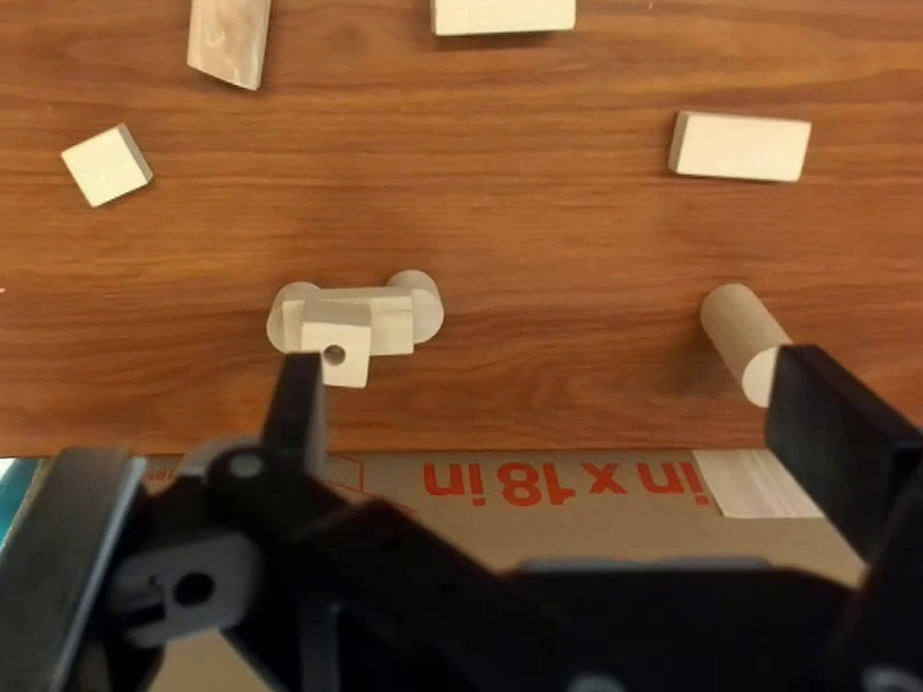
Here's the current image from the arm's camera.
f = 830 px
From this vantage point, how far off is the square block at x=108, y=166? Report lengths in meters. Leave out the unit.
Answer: 0.390
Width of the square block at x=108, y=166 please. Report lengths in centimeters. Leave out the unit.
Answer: 3.4
